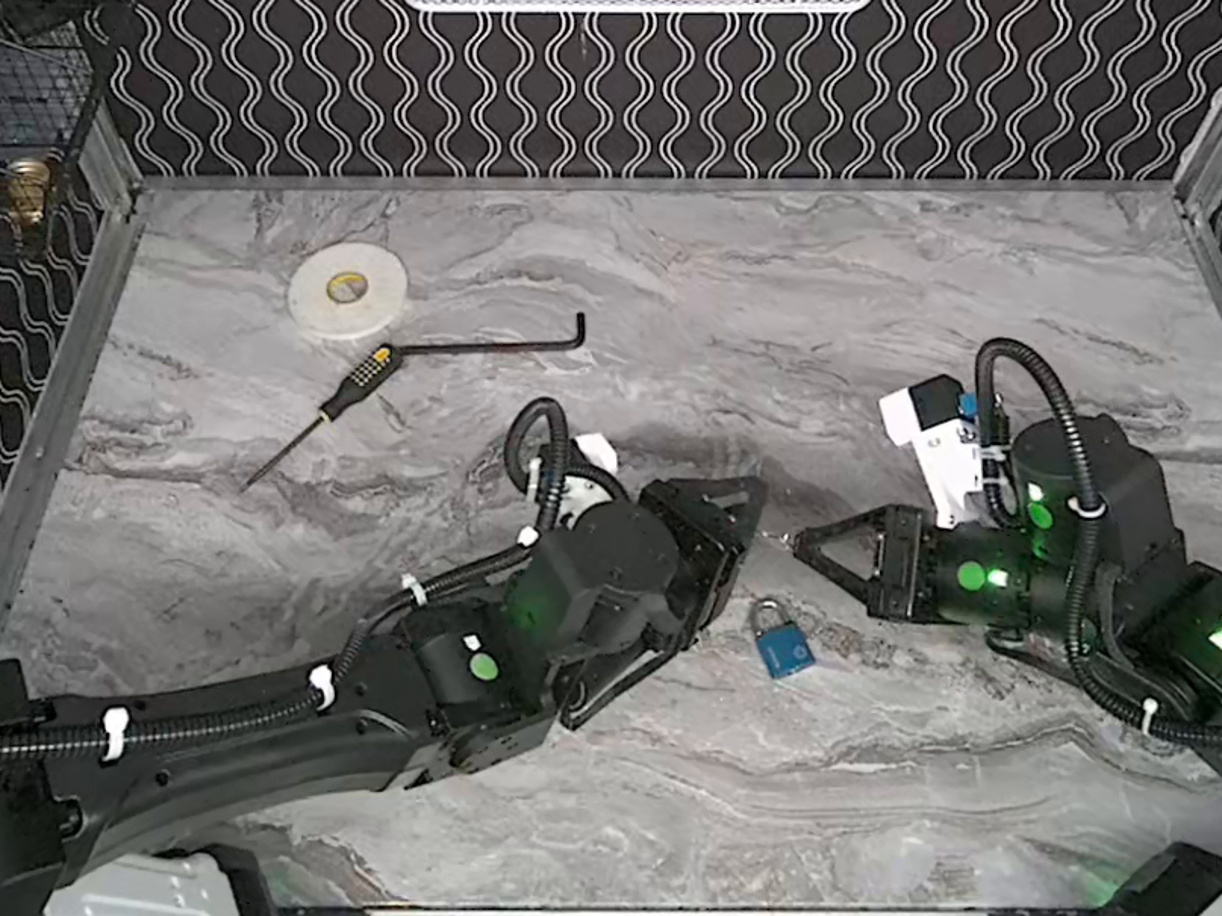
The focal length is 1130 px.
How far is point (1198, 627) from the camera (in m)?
0.543
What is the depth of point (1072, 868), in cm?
80.5
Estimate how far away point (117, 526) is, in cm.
97.2
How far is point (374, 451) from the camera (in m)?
1.017
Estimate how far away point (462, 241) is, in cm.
117.2
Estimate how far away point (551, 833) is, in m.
0.823
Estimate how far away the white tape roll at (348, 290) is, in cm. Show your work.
Edge pixels: (289, 290), (408, 290)
True size ≈ 11.8 cm
Size in the image = 408 − 289 = 119 px
Depth = focal length × true size / size in the image = 1130 × 11.8 / 119 = 112.1 cm
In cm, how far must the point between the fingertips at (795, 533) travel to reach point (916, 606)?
10.8
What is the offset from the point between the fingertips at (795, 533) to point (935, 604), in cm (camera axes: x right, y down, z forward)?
6.6, 2.4, -8.2
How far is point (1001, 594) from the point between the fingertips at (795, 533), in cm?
14.5
